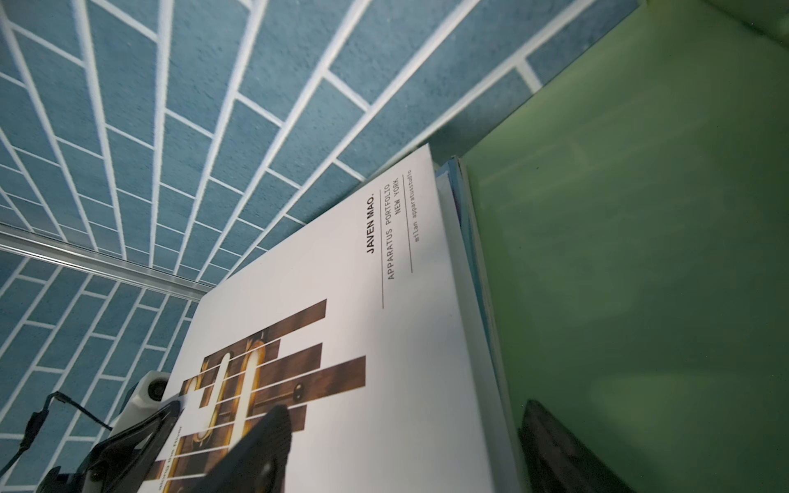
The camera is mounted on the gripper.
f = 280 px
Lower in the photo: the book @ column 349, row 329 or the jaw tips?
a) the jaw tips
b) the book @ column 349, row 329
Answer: a
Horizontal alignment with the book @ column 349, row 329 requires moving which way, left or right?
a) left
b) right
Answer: a
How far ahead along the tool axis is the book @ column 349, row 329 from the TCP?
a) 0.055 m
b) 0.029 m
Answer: a
